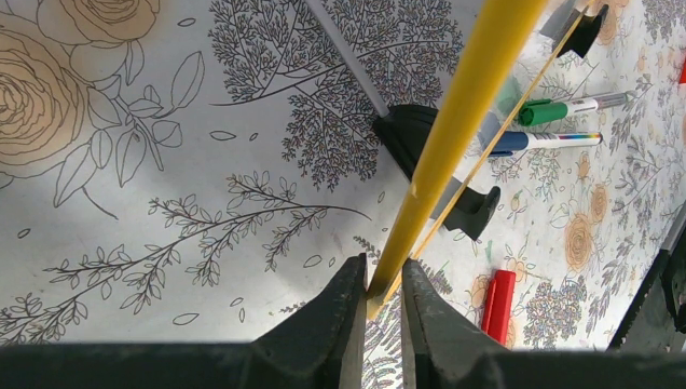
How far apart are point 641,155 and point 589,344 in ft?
0.571

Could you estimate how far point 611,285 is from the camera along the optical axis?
1.160 feet

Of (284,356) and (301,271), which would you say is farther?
(301,271)

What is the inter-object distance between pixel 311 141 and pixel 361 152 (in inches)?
1.00

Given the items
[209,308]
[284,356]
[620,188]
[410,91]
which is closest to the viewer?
[284,356]

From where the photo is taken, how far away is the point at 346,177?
7.70 inches

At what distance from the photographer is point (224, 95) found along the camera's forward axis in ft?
0.540

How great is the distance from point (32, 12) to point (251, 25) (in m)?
0.063

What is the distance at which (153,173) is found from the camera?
0.498 ft

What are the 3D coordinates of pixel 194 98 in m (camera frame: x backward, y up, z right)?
(-0.159, 0.031, -0.048)

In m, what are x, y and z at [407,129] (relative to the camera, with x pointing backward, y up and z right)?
(-0.197, 0.028, 0.028)

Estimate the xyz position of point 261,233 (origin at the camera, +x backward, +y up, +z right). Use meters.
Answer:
(-0.174, -0.015, -0.029)

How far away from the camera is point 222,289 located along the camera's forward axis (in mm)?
165

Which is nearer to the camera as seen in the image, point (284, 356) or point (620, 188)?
point (284, 356)

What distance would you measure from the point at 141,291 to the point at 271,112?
75mm

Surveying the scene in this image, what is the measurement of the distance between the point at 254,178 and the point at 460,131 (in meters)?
0.119

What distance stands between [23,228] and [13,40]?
4.9 cm

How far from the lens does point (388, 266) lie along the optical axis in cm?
12.5

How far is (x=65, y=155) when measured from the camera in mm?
138

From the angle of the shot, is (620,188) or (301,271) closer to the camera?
(301,271)

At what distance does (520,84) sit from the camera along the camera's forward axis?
0.877 ft

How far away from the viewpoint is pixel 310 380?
0.155 ft

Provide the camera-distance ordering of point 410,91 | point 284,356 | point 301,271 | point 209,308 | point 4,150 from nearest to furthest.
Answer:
point 284,356
point 4,150
point 209,308
point 301,271
point 410,91
